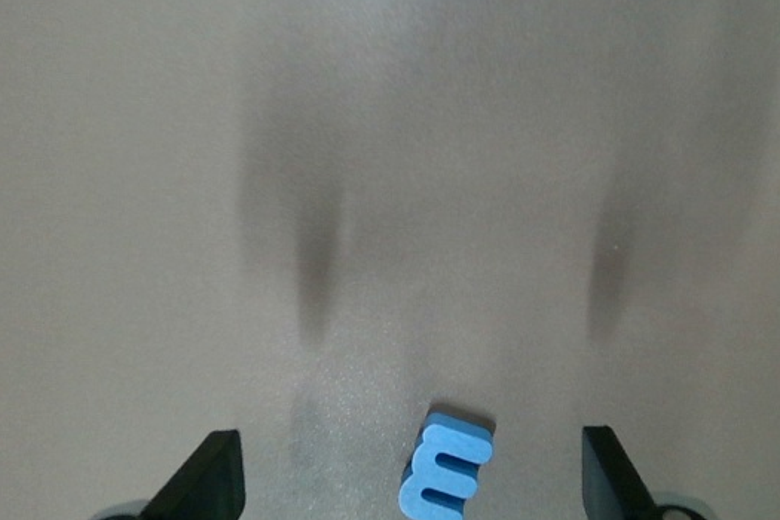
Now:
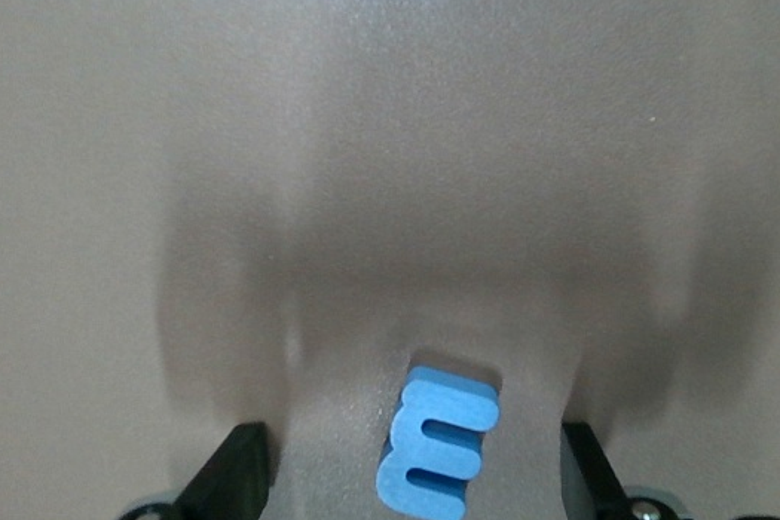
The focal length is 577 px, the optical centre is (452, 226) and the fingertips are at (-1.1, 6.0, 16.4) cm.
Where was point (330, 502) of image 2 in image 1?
[360, 510]
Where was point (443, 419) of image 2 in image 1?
[452, 453]
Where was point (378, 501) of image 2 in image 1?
[398, 511]
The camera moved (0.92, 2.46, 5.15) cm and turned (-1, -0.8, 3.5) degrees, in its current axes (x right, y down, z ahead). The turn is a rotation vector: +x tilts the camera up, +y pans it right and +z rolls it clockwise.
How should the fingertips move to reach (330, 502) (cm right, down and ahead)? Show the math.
Same point in image 1: (360, 510)
Lens distortion: small
Without the rotation = (360, 510) rotated by (1, 0.8, -3.5) degrees = (386, 502)
Shift in x = 386 - 330 = 56 px
Pixels from centre = 386 - 452 = -66 px
Depth = (focal length * move right - pixels from centre * move ahead) / shift = (577 * 0.92 - (-66) * 5.15) / 56 = (530.84 - (-339.9)) / 56 = 870.74 / 56 = 15.5 cm
Right of the camera = (x - centre x) * depth / focal length = (330 - 452) * 15.5 / 577 = -3.3 cm
Down from the camera = (y - centre y) * depth / focal length = (502 - 226) * 15.5 / 577 = 7.4 cm
Offset = (right, down, depth) - fingertips = (-3.3, 7.4, 15.5) - (-1.1, 6.0, 16.4) = (-2.2, 1.4, -0.9) cm
If I closed now, would that point be between the fingertips? maybe
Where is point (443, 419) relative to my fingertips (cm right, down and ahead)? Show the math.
Same point in image 1: (452, 453)
Lens distortion: small
Without the rotation = (452, 453) rotated by (1, 0.8, -3.5) degrees = (473, 441)
Shift in x = 473 - 443 = 30 px
Pixels from centre = 473 - 452 = 21 px
Depth = (focal length * move right - pixels from centre * move ahead) / shift = (577 * 0.92 - 21 * 5.15) / 30 = (530.84 - 108.15) / 30 = 422.69 / 30 = 14.1 cm
Right of the camera = (x - centre x) * depth / focal length = (443 - 452) * 14.1 / 577 = -0.2 cm
Down from the camera = (y - centre y) * depth / focal length = (419 - 226) * 14.1 / 577 = 4.7 cm
Offset = (right, down, depth) - fingertips = (-0.2, 4.7, 14.1) - (-1.1, 6.0, 16.4) = (0.9, -1.3, -2.3) cm
If I closed now, would that point be between the fingertips? maybe
